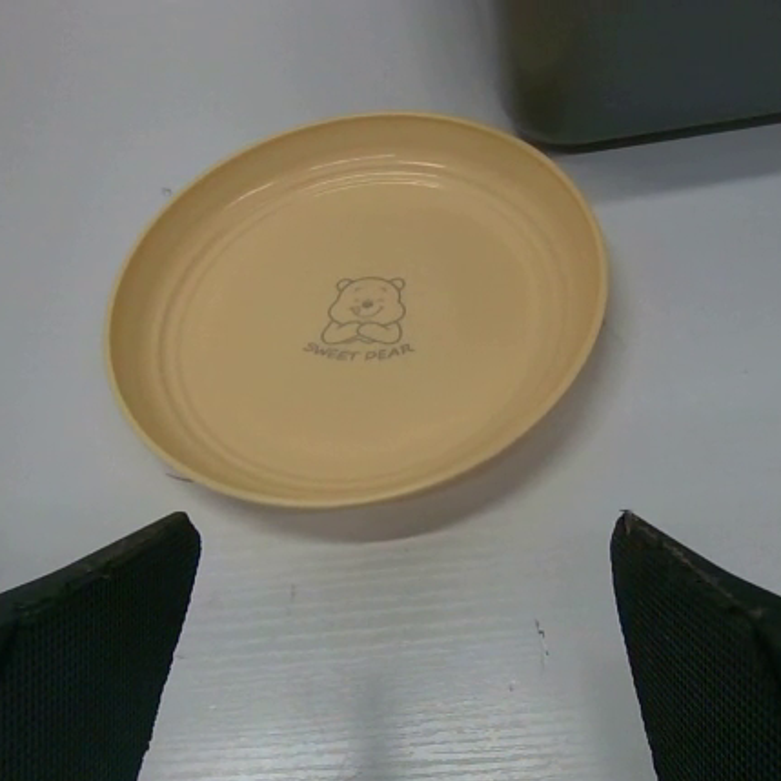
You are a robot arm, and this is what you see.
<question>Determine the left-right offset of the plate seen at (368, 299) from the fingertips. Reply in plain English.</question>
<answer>Lining my fingers up with the plate seen at (368, 299) takes a sideways move of 0.020 meters to the left.</answer>
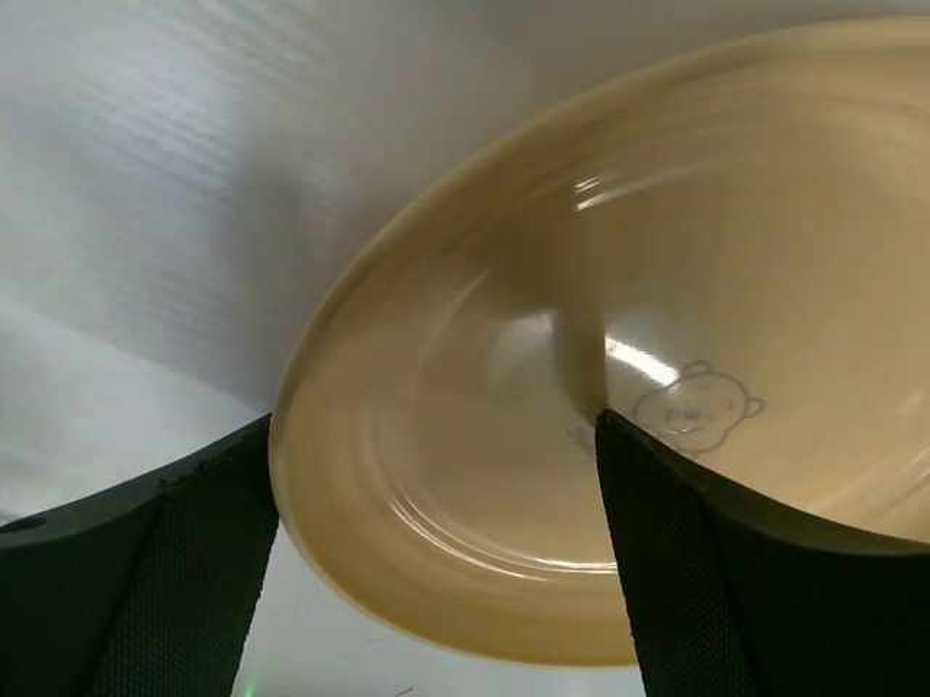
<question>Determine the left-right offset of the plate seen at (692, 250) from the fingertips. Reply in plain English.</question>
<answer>Lining my fingers up with the plate seen at (692, 250) takes a sideways move of 0.054 meters to the right.</answer>
